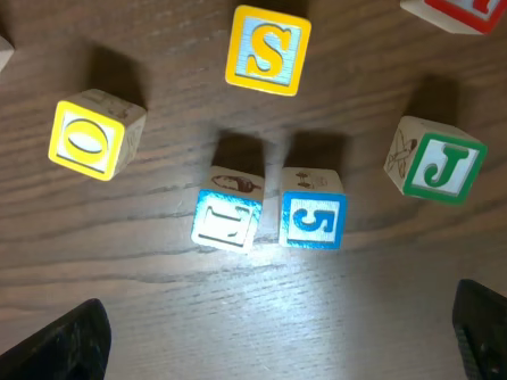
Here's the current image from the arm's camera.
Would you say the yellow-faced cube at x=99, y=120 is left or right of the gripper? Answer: From what I can see, left.
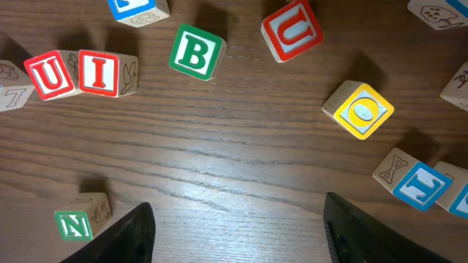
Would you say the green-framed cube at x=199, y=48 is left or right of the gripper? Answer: From what I can see, left.
